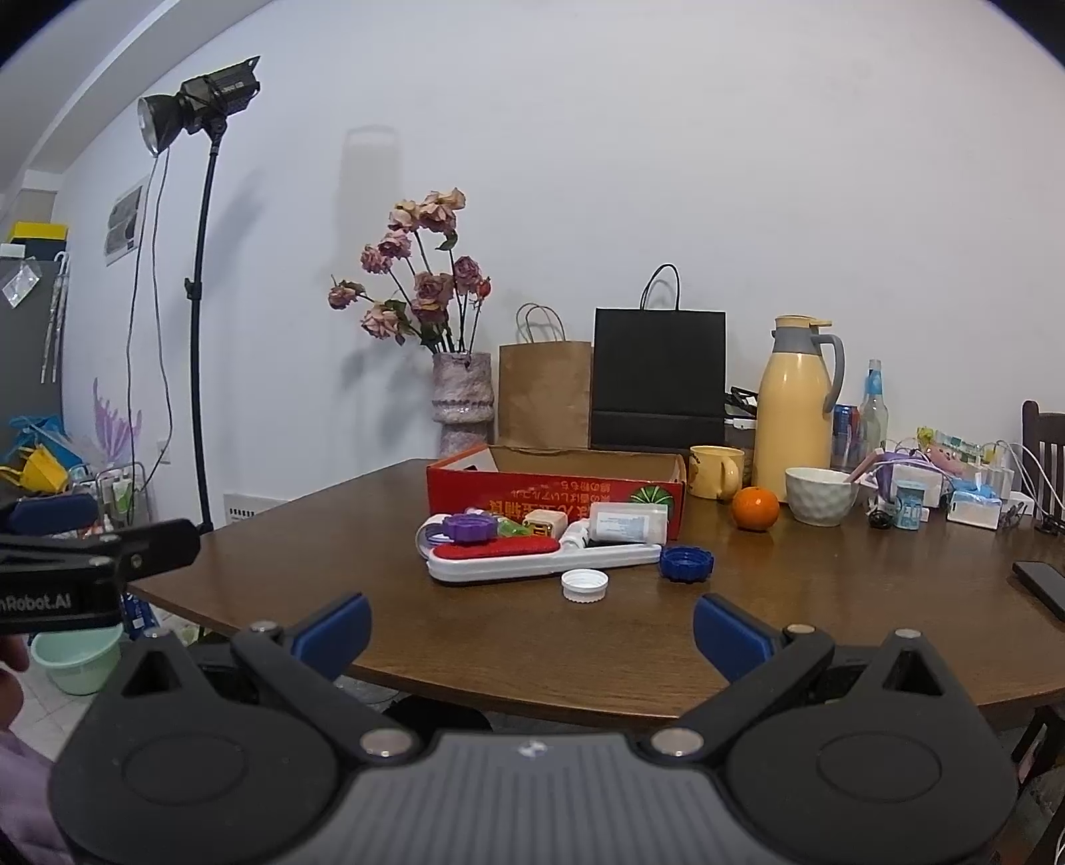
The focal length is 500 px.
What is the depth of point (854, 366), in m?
0.878
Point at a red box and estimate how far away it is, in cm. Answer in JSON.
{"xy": [512, 482], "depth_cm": 61.6}
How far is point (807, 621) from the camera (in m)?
0.367
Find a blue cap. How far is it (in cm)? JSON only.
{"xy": [678, 563], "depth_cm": 45.6}
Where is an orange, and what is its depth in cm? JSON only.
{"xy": [756, 509], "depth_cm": 59.3}
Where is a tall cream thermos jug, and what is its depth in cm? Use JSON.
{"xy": [797, 394], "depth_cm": 71.2}
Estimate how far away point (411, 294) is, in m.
1.109
